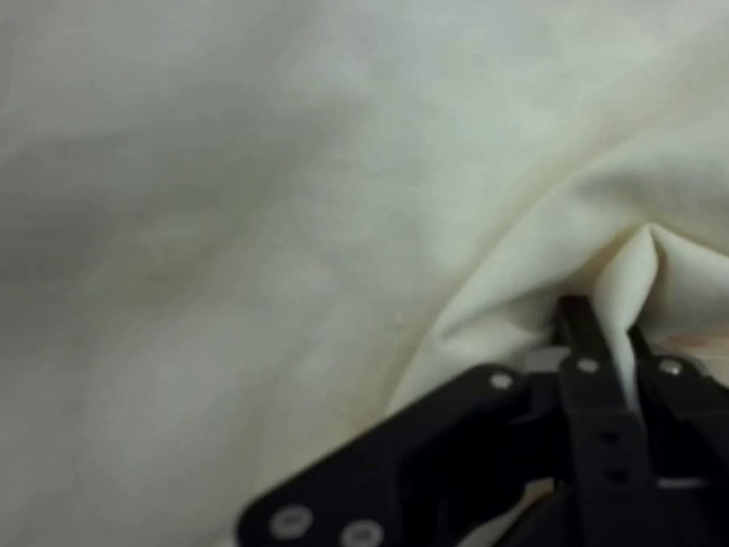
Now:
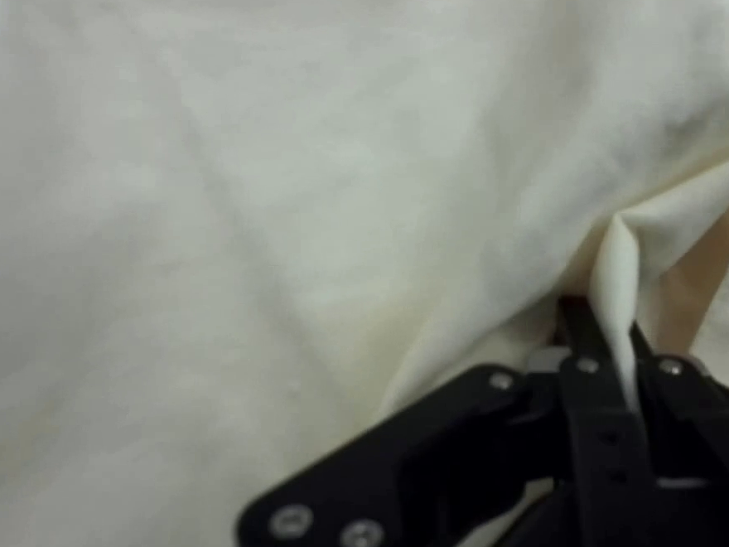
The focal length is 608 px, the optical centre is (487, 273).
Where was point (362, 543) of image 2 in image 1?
on the gripper
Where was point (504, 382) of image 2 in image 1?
on the gripper
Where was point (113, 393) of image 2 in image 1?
hidden
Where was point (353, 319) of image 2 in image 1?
hidden
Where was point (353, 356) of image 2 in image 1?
hidden
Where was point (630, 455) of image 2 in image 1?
on the gripper
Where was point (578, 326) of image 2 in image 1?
on the gripper
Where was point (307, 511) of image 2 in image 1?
on the gripper
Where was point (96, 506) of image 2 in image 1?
hidden
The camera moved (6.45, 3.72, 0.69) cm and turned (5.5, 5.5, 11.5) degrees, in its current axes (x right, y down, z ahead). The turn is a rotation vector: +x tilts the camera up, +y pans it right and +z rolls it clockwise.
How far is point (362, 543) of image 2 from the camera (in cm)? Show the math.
In image 1: it moves with the camera, so can't triangulate
Depth ~ 8.5 cm
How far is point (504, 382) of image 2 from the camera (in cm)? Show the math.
In image 1: it moves with the camera, so can't triangulate
Depth ~ 11.7 cm
